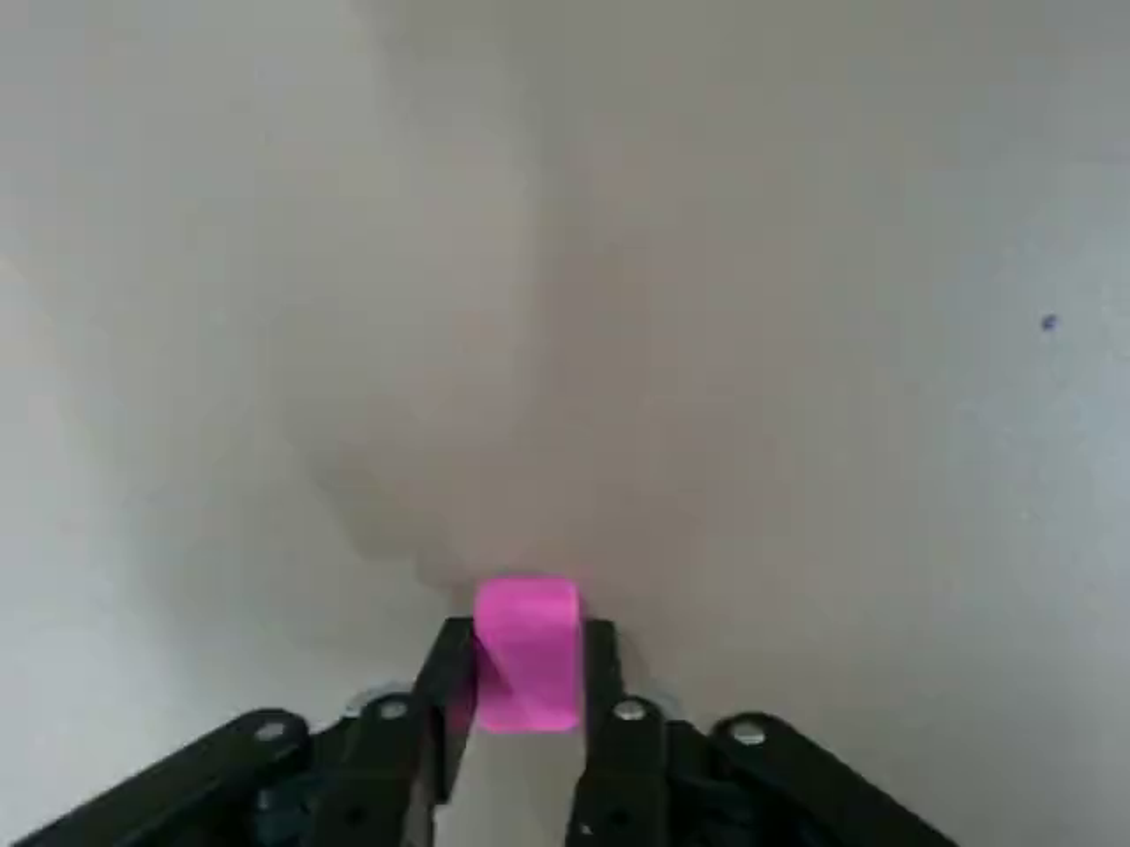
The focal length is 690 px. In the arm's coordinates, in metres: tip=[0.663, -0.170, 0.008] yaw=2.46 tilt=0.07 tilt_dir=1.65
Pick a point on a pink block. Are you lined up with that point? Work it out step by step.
Pink block: at (527, 616)
Where the gripper would land: (531, 655)
Error right in the image ≈ -0.001 m
Error up in the image ≈ 0.012 m
Image right, in the arm's axes = (cos(yaw), sin(yaw)) = (cos(2.46), sin(2.46)) = (-0.777, 0.630)
Image up, in the arm's axes = (-sin(yaw), cos(yaw)) = (-0.630, -0.777)
Move = error right · image right + error up · image up = -0.001 · (-0.777, 0.630) + 0.012 · (-0.630, -0.777) = (-0.007, -0.010) m
Goal = tip + move = (0.663, -0.170) + (-0.007, -0.010) = (0.656, -0.180) m
Distance to move = √((-0.007)² + (-0.010)²) = 0.012 m
Lined up (within 0.02 m)? 0.012 < 0.02, so yes
